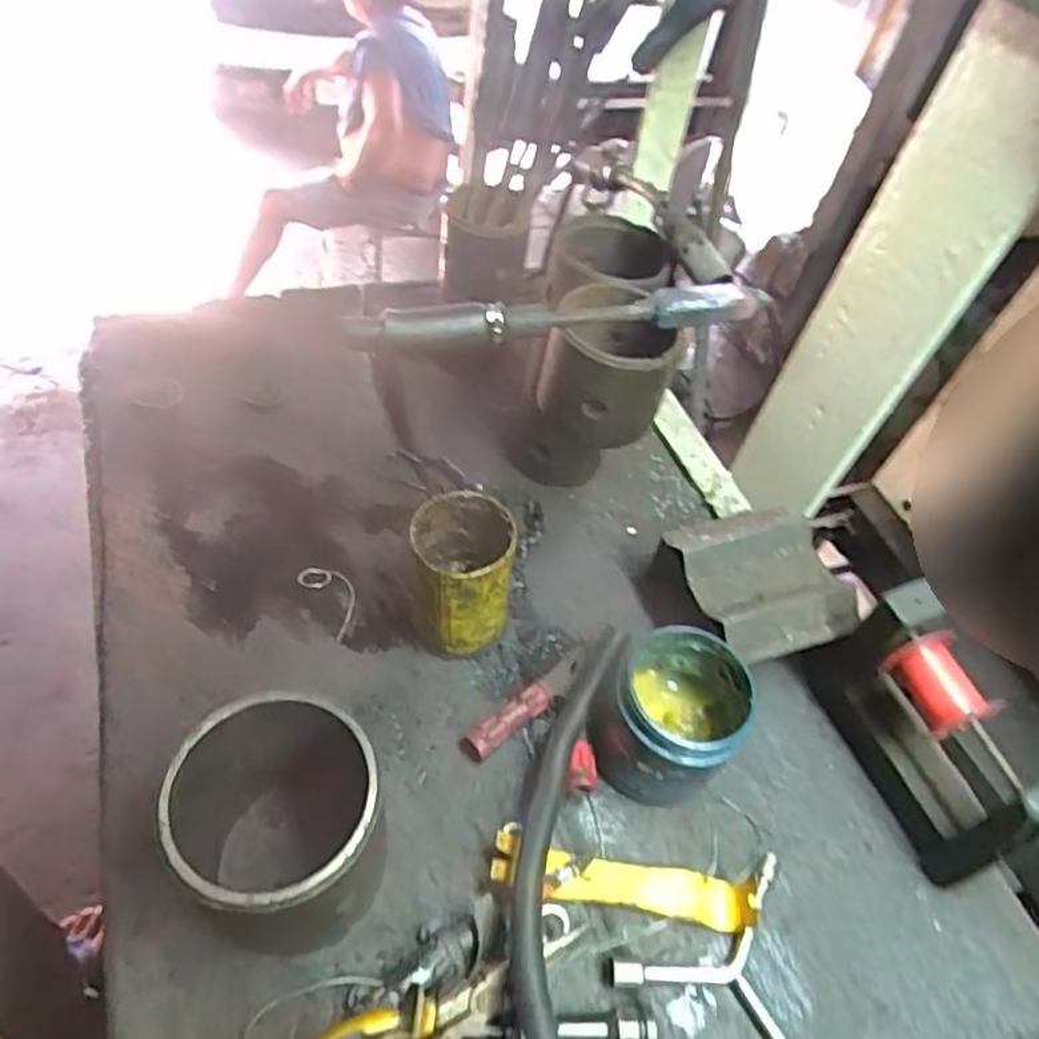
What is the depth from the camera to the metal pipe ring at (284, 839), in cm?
42.7
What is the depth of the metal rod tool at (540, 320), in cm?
47.7
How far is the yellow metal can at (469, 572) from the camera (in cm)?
55.8
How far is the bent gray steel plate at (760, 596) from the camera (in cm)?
56.5
